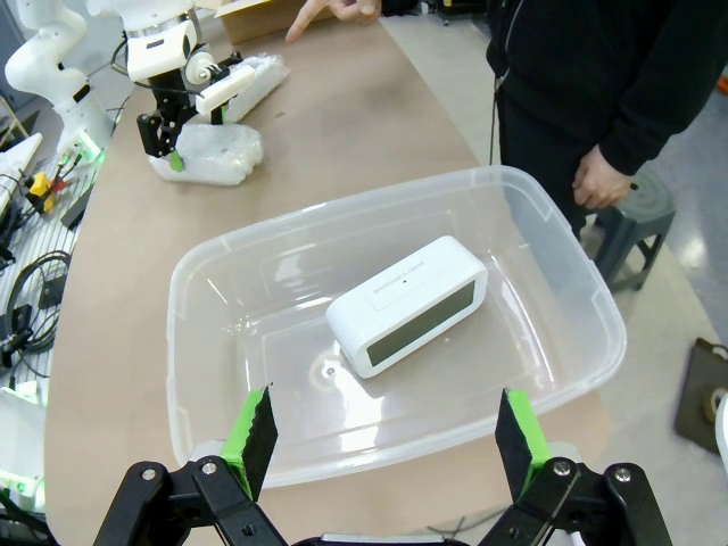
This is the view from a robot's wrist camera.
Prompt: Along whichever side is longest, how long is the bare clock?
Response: 0.134 m.

